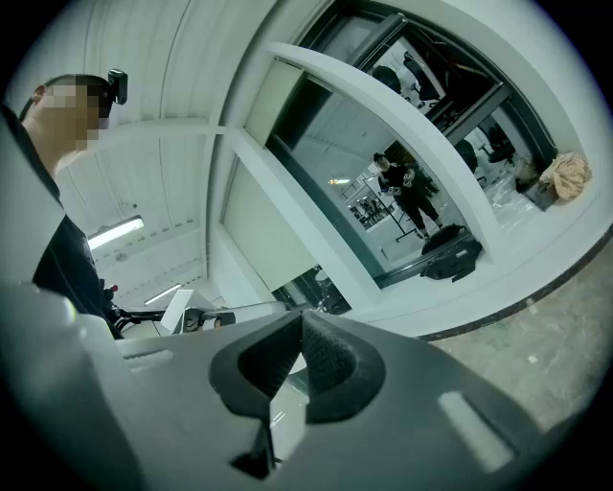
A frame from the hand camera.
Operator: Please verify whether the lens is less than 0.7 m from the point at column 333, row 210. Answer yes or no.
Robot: no
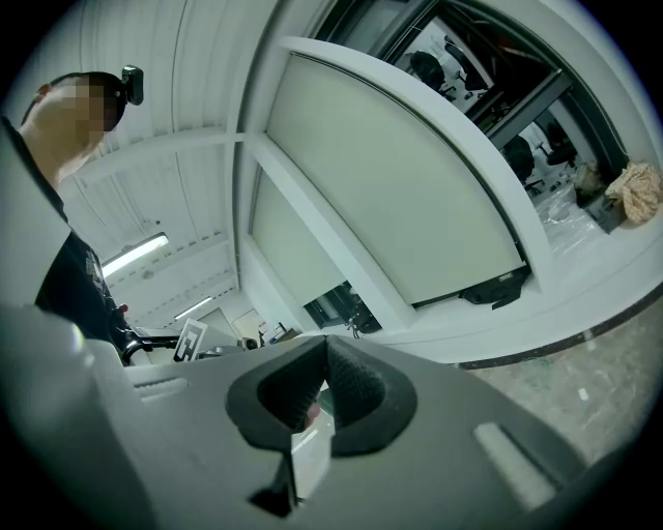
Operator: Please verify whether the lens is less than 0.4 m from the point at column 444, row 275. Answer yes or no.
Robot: no
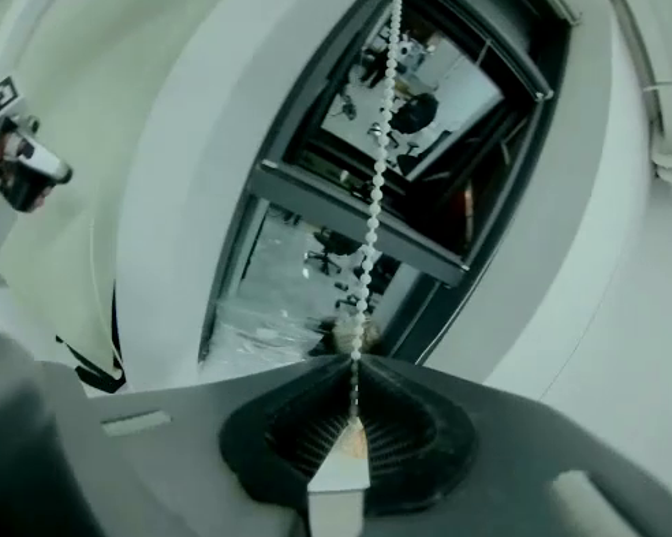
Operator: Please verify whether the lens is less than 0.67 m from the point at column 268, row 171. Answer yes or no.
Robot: yes
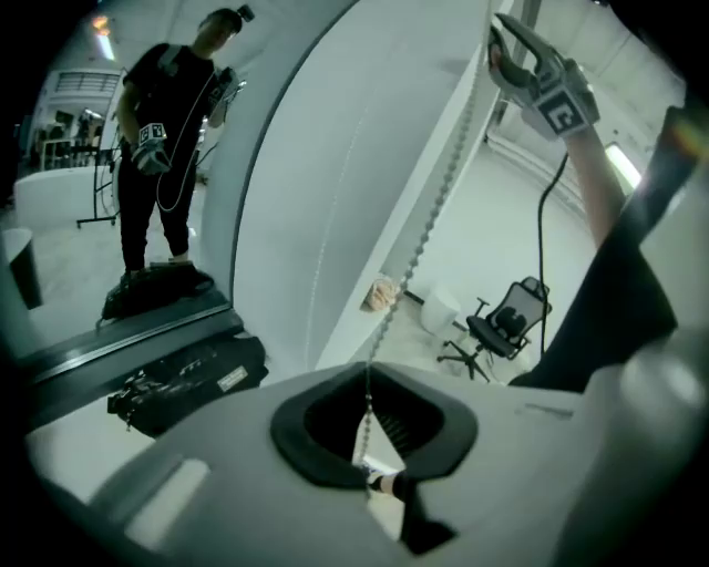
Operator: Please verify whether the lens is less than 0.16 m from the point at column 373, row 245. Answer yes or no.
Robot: no
